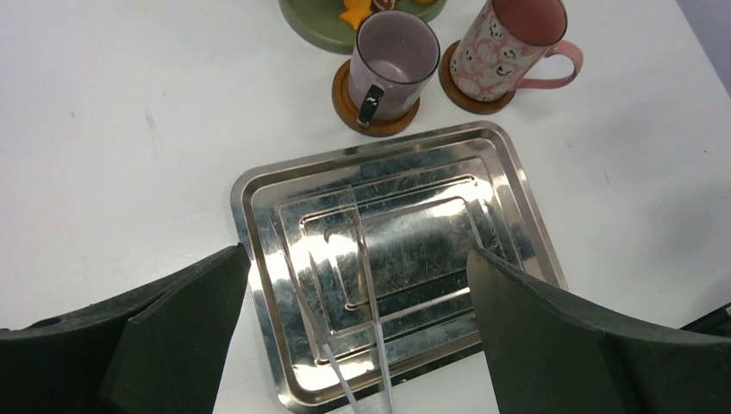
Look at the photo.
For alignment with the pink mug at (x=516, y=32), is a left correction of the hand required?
no
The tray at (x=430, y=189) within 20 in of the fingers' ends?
yes
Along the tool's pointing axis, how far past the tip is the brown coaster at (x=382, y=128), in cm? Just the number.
27
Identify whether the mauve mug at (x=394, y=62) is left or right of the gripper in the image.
right
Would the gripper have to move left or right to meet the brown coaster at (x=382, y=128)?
right
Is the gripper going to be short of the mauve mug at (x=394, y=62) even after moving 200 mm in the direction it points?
yes
